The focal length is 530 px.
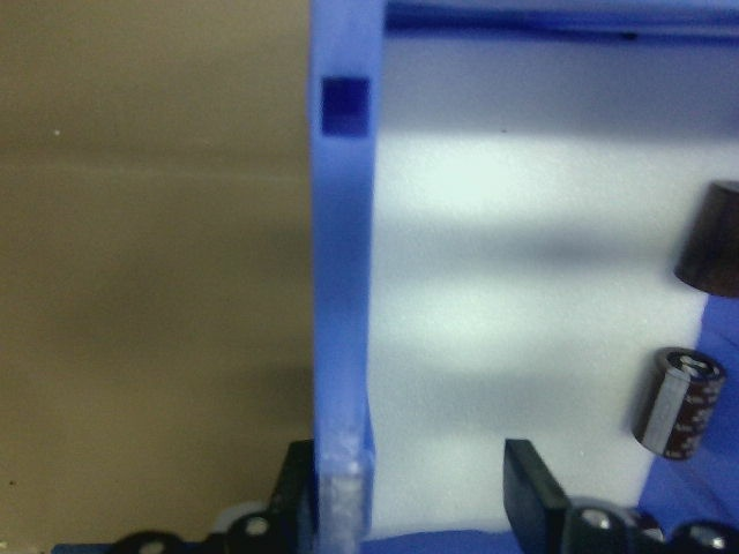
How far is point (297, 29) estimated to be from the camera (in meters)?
0.23

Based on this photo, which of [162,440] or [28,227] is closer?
[28,227]

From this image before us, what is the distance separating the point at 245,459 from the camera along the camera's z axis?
319mm

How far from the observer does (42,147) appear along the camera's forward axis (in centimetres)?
23.5

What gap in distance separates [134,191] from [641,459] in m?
0.35

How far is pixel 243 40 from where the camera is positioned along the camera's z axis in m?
0.23

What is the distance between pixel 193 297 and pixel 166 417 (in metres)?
0.08

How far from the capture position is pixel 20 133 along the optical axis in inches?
9.11

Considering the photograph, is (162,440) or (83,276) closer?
(83,276)

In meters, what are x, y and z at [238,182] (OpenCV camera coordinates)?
(-0.064, -0.044, 0.250)

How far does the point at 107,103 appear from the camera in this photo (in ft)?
0.75

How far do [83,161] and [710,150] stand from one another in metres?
0.30

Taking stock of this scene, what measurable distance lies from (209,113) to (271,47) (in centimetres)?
4.0

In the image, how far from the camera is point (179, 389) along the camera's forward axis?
0.964ft

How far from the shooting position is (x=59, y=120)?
23.1cm

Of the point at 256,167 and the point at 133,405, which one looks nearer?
the point at 256,167

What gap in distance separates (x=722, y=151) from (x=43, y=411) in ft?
1.25

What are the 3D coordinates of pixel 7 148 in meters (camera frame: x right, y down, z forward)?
(-0.161, -0.056, 0.233)

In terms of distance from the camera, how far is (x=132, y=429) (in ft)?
0.99

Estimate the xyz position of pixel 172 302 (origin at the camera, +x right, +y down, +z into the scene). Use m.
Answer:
(-0.103, 0.014, 0.272)

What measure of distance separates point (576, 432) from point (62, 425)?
0.30 m
